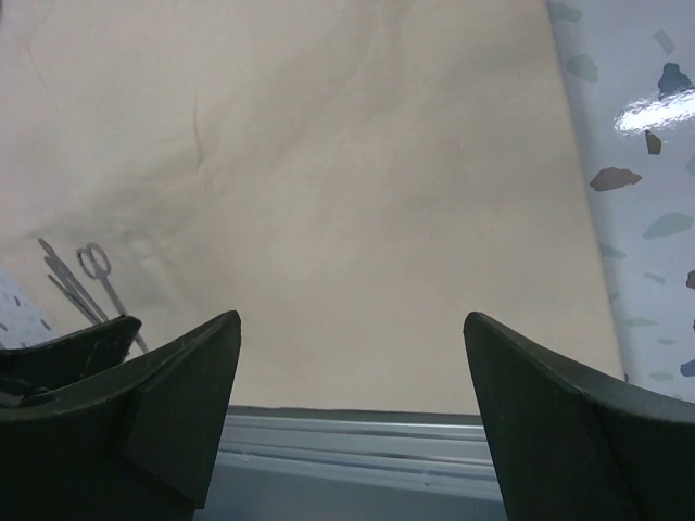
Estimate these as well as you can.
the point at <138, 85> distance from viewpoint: 28.5 cm
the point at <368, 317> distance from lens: 31.4 cm
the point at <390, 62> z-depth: 21.5 cm
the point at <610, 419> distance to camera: 6.3 cm
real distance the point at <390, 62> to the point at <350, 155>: 5.7 cm
